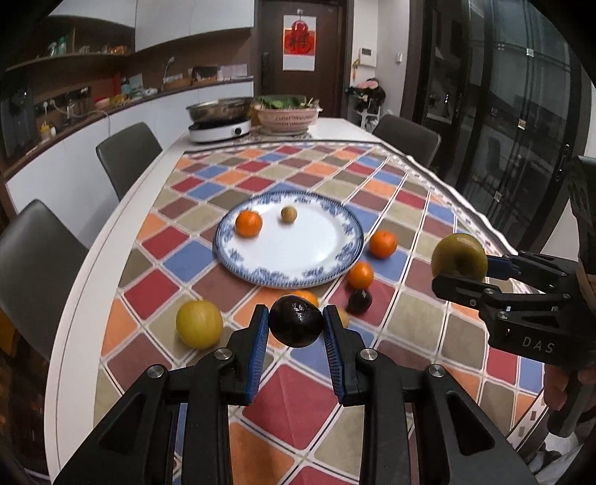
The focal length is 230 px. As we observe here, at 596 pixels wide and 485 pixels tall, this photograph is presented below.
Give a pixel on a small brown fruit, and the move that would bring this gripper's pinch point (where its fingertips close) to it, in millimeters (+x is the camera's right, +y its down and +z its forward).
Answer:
(289, 215), offset (-9, -94, 222)

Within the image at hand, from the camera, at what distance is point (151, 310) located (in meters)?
0.24

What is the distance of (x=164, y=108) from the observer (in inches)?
55.54

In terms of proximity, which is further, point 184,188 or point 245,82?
point 245,82

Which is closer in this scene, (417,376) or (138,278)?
(417,376)

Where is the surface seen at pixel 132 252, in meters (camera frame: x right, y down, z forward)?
(-0.271, -0.001, 0.313)

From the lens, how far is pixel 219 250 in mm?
302

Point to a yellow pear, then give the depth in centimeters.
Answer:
[199,324], 19.1 centimeters

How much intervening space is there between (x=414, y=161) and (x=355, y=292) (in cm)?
62.8

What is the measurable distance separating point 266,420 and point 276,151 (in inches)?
25.72

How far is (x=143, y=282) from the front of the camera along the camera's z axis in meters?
0.27

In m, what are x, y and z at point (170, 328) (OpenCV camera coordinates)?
(-0.144, 0.086, 0.226)

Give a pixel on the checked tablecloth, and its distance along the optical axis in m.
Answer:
[291,407], 0.174 m

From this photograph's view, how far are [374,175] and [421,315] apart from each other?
396mm

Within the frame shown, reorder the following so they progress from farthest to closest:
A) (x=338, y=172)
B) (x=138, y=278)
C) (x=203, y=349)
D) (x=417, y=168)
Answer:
(x=417, y=168)
(x=338, y=172)
(x=138, y=278)
(x=203, y=349)

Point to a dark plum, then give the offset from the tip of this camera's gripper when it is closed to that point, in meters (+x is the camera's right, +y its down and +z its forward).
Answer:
[296,322], offset (0.001, -0.001, -0.022)

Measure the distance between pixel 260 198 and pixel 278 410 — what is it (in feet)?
1.10

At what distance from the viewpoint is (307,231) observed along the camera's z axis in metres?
0.35

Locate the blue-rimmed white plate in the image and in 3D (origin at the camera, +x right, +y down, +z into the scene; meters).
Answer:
(298, 246), at (0.004, -0.010, 0.324)

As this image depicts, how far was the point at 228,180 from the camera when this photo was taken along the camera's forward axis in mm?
487

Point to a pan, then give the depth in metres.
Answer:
[221,111], 0.650 metres

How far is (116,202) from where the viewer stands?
0.99m

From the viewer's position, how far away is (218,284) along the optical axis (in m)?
0.28
